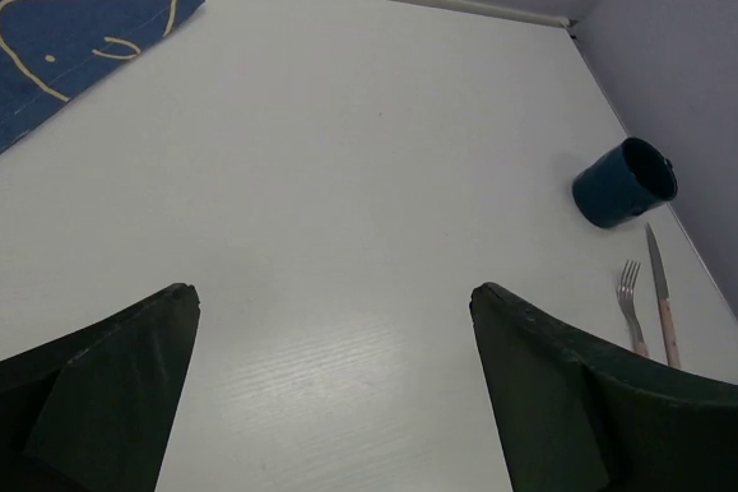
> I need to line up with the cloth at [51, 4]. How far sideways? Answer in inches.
10.2 inches left
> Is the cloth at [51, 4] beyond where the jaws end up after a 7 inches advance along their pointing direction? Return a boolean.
True
